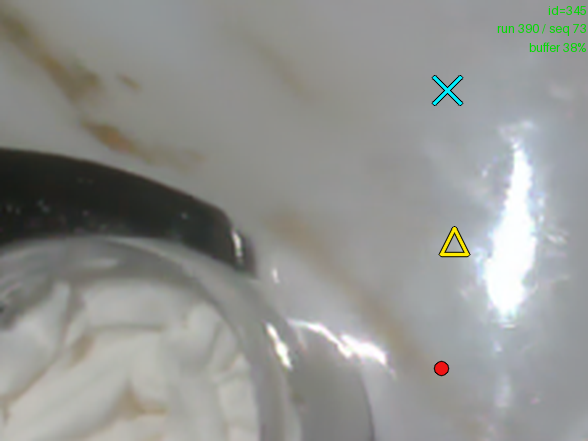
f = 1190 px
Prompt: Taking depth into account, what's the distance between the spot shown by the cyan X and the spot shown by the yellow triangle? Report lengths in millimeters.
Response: 33 millimeters

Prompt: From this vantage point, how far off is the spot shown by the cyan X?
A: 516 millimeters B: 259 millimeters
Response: B: 259 millimeters

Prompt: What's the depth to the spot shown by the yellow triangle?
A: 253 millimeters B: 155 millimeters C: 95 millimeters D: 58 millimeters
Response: A: 253 millimeters

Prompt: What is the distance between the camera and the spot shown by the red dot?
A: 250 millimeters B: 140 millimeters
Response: A: 250 millimeters

